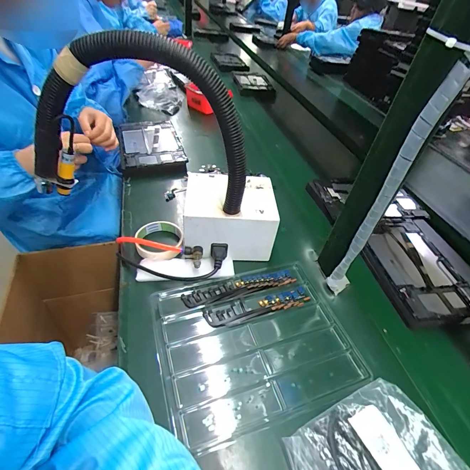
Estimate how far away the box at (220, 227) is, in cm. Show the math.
Edge pixels: (183, 217), (279, 217)
Actual span ≈ 17.7 cm
Span in the image = 279 - 183 = 96 px
Focal length ≈ 280 px
Distance = focal length * actual span / span in the image = 280 * 17.7 / 96 = 51.6 cm
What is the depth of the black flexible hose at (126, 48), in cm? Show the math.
Edge pixels: (34, 136), (243, 135)
Actual span ≈ 26.8 cm
Span in the image = sqrt((243 - 34)^2 + (136 - 135)^2) = 209 px
Distance = focal length * actual span / span in the image = 280 * 26.8 / 209 = 35.9 cm
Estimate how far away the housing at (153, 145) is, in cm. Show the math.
Edge pixels: (120, 156), (187, 156)
Actual span ≈ 17.6 cm
Span in the image = 187 - 120 = 67 px
Distance = focal length * actual span / span in the image = 280 * 17.6 / 67 = 73.6 cm
